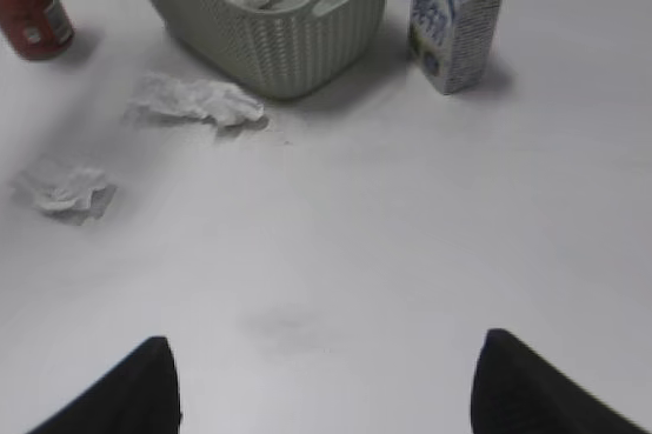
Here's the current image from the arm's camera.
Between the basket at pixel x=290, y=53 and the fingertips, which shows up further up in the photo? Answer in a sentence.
In the photo, the basket at pixel x=290, y=53 appears further up.

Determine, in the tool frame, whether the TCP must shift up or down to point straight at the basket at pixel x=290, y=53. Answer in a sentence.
To aim directly at the basket at pixel x=290, y=53, the end effector must shift, in its own frame, up.

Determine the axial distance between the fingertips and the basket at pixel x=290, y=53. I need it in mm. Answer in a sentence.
The fingertips would come level with the basket at pixel x=290, y=53 after a forward move of 335 mm.

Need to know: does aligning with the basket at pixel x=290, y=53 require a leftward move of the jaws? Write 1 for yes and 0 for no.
1

